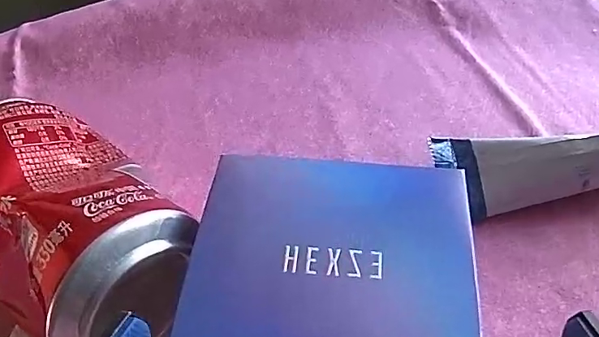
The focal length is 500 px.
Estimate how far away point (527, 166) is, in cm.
20.3
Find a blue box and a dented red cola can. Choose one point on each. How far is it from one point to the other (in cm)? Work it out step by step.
Blue box: pixel (329, 308), depth ≈ 11.9 cm
Dented red cola can: pixel (76, 243), depth ≈ 11.6 cm
Offset across the image ≈ 6.8 cm
Depth offset = 11.9 - 11.6 = 0.3 cm
Straight-line distance = sqrt(offset across the image^2 + depth offset^2) = sqrt(6.8^2 + 0.3^2) = 6.8 cm
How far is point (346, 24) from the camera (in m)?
0.29
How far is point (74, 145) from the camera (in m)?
0.17
